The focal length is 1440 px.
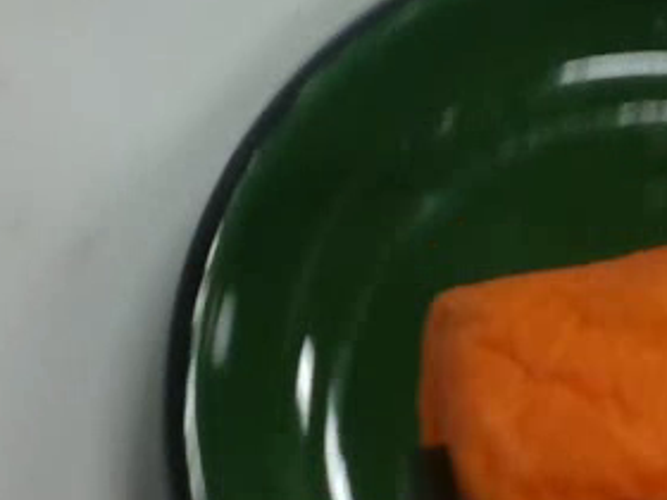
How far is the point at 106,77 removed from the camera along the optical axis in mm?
339

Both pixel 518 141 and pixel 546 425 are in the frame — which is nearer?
pixel 546 425

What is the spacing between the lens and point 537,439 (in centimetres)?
16.0

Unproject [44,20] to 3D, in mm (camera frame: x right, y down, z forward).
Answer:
(-68, -54, 344)

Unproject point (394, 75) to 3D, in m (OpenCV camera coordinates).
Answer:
(0.013, -0.039, 0.316)

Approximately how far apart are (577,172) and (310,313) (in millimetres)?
70

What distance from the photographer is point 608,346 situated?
0.554 feet

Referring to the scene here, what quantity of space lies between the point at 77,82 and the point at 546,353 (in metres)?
0.196

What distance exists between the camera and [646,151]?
328 millimetres

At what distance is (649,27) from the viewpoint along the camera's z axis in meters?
0.328

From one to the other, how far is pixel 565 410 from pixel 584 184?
0.555 ft

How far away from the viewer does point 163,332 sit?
319 millimetres

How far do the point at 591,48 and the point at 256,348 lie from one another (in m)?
0.105

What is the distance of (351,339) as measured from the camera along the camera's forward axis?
1.025 ft

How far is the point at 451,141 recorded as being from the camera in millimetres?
324

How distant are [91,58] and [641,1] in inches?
5.04

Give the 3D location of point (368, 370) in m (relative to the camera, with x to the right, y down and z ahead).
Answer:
(0.007, 0.026, 0.311)

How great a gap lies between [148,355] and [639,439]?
175 mm

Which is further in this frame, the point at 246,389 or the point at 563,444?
the point at 246,389

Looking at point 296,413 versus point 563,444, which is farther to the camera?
point 296,413

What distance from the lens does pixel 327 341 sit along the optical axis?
0.311m
